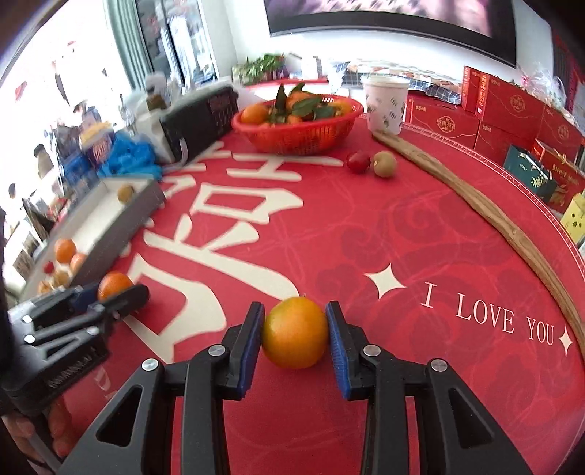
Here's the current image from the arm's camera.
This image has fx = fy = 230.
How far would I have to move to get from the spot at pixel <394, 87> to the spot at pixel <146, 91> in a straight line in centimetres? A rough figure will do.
35

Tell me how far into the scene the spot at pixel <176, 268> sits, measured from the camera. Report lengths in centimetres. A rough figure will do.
17

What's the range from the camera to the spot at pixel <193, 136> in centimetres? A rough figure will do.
29

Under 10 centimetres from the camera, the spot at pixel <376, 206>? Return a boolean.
False

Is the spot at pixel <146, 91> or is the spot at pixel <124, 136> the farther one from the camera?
spot at pixel <124, 136>

